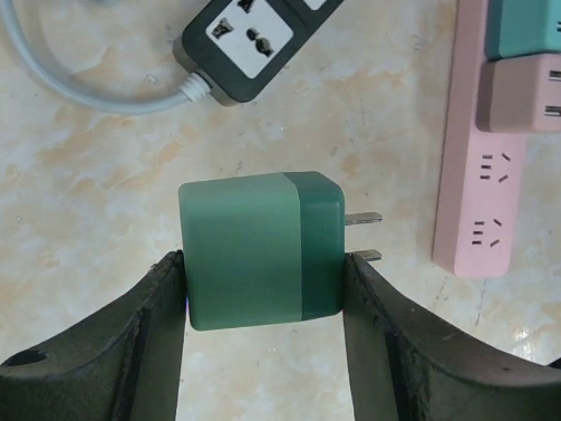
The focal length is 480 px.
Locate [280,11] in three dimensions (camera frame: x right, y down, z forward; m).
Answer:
(0.000, -0.102, 0.245)

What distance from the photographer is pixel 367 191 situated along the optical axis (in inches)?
12.27

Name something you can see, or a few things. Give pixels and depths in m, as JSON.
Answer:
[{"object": "pink power strip", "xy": [487, 149], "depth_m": 0.301}, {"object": "green plug adapter", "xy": [261, 244], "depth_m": 0.129}, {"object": "black power strip", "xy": [277, 15], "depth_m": 0.244}, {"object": "brownish-pink adapter", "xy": [525, 96], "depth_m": 0.257}, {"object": "teal adapter", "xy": [540, 12], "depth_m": 0.248}]

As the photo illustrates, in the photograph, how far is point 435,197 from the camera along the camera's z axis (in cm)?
32.8

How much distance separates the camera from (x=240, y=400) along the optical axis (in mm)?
308

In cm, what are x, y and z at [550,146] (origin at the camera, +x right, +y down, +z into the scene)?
(19.5, -4.6, 35.2)

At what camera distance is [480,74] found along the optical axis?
290 millimetres

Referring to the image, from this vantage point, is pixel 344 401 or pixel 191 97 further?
pixel 344 401

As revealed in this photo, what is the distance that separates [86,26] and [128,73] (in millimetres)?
31

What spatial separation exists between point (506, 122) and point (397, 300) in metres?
0.20

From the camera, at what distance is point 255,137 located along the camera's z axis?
28.3 cm

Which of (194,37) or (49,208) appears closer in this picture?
(194,37)

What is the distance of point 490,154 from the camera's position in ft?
0.99

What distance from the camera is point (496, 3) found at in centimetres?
27.8

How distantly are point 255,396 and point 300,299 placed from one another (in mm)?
199

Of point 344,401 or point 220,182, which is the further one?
point 344,401

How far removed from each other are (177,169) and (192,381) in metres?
0.13

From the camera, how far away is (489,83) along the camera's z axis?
28.6 centimetres
